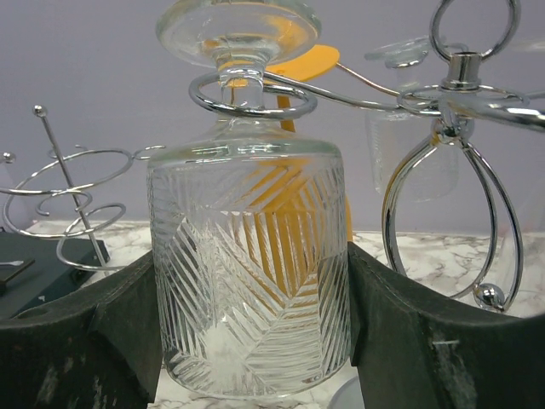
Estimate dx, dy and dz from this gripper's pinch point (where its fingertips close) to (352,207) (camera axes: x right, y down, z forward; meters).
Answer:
(0.154, -0.019, 0.493)

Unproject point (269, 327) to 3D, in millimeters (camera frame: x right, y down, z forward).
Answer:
(-1, 32, 87)

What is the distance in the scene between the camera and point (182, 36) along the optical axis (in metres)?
0.090

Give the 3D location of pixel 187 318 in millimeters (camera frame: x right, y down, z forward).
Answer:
(-24, 30, 90)

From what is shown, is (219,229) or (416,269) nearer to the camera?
(219,229)

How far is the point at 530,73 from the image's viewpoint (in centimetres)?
47.6

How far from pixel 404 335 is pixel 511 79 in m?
0.560

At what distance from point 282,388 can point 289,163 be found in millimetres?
62

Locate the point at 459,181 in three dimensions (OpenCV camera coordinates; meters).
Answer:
(0.318, -0.045, 0.572)

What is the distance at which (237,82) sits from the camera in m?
0.096

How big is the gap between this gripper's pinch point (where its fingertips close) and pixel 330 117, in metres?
0.466

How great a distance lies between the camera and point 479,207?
587 mm

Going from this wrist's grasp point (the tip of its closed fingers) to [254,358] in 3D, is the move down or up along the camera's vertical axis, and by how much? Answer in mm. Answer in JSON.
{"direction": "down", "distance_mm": 21}

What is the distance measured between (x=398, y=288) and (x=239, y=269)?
4.4 centimetres

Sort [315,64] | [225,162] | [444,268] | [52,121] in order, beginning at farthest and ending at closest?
1. [52,121]
2. [444,268]
3. [315,64]
4. [225,162]

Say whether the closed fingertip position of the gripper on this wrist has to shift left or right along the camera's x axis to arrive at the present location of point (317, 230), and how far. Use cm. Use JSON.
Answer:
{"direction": "right", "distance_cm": 1.7}

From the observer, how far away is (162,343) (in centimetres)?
11.6

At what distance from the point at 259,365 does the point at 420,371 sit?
4.1cm

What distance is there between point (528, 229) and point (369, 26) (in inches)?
17.64

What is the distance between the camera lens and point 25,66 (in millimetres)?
650

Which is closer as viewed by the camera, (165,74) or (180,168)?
(180,168)

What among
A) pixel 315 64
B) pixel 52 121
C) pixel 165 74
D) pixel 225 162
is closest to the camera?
pixel 225 162

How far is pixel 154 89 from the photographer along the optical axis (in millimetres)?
616

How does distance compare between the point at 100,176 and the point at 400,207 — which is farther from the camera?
the point at 100,176

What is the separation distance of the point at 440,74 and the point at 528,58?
0.114 meters

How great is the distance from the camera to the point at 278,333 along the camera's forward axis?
0.288ft

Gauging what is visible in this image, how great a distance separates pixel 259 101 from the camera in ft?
0.321
